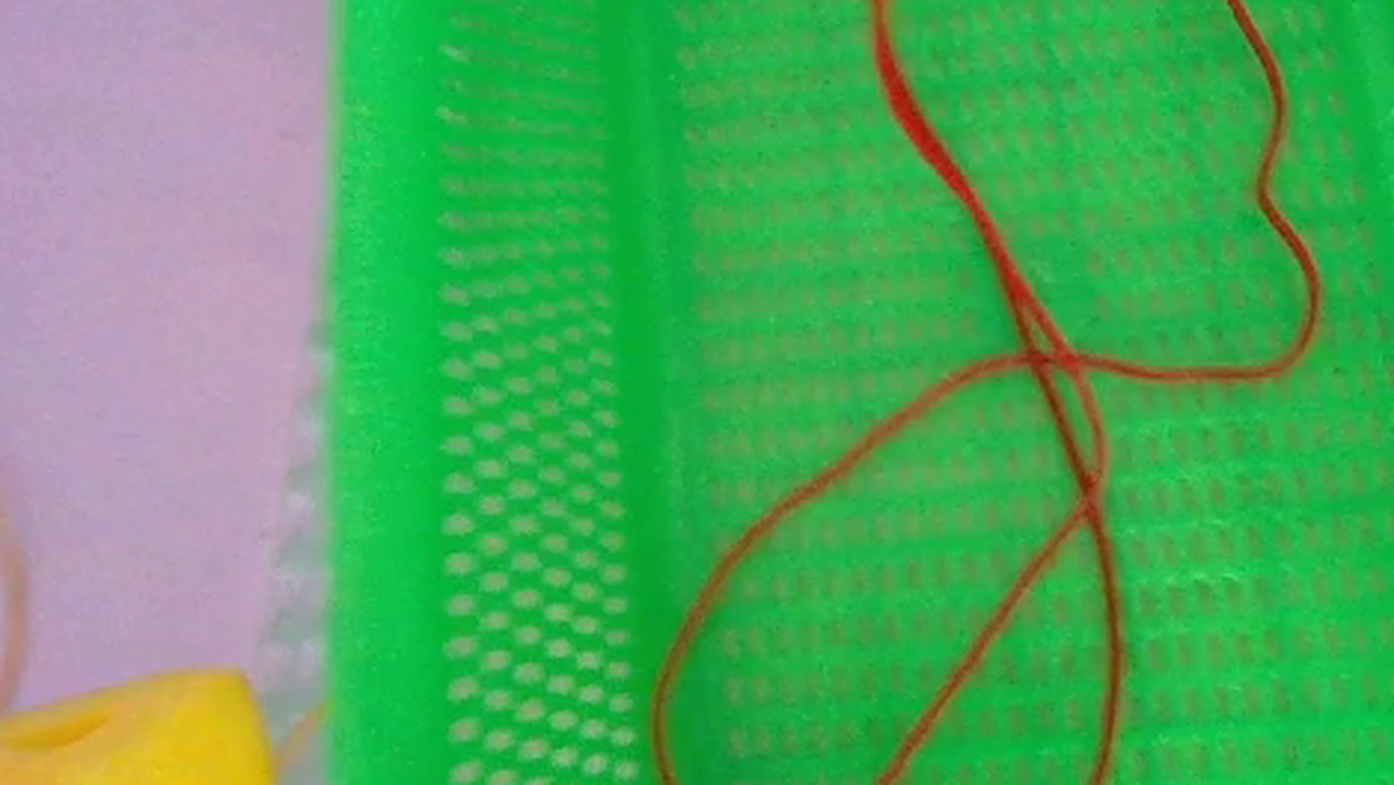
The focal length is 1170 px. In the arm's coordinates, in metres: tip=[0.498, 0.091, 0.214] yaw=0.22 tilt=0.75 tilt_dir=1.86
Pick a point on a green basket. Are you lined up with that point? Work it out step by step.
Green basket: at (485, 313)
Spot straight below the gripper: (899, 663)
Error right in the picture ~ -0.079 m
Error up in the picture ~ 0.069 m
Picture right, in the arm's axes = (cos(yaw), sin(yaw)) = (cos(0.22), sin(0.22)) = (0.976, 0.218)
Picture up, in the arm's axes = (-sin(yaw), cos(yaw)) = (-0.218, 0.976)
Move = error right * picture right + error up * picture up = -0.079 * (0.976, 0.218) + 0.069 * (-0.218, 0.976) = (-0.092, 0.050) m
Target = tip + move = (0.498, 0.091) + (-0.092, 0.050) = (0.406, 0.141) m
Distance to move = sqrt((-0.092)**2 + 0.050**2) = 0.105 m
Lined up (within 0.02 m)? 0.105 >= 0.02, so no
